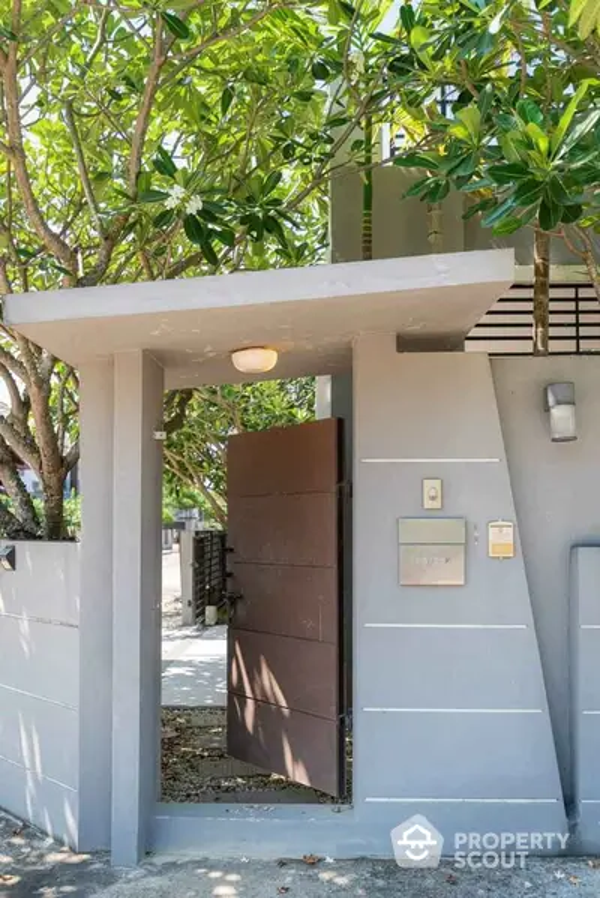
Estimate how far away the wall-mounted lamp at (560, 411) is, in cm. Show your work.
Edges: (559, 382), (563, 442)
Actual span ≈ 32.2 cm
Span in pixels = √((563 − 559)² + (442 − 382)²) = 60 px
Focal length ≈ 830 px
Depth = focal length × actual span ÷ span in pixels = 830 × 32.2 ÷ 60 = 445.4 cm
